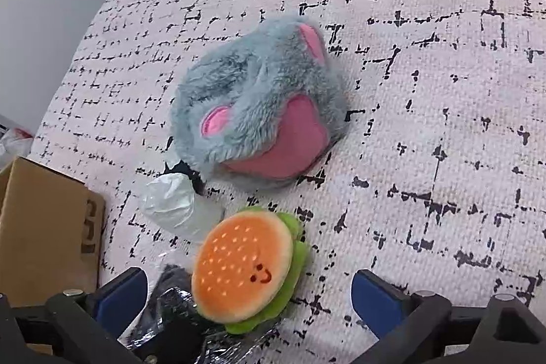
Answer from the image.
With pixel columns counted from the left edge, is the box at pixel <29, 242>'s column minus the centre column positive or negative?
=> Negative
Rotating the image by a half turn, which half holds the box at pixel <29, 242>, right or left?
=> Right
